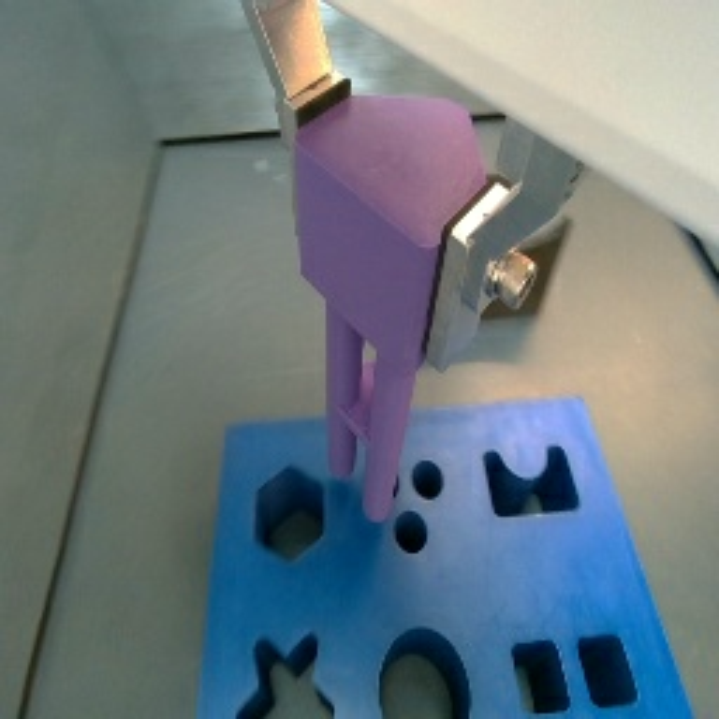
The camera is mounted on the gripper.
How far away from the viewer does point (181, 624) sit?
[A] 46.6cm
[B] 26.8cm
B
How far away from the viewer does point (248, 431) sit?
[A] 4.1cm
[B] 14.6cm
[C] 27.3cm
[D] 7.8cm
C
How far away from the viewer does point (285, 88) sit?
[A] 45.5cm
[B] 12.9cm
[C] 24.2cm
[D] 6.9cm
B
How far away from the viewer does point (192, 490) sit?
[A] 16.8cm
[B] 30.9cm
B
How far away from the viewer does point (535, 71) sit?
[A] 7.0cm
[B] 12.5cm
A
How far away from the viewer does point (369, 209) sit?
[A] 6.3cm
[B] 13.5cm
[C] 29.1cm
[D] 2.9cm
B
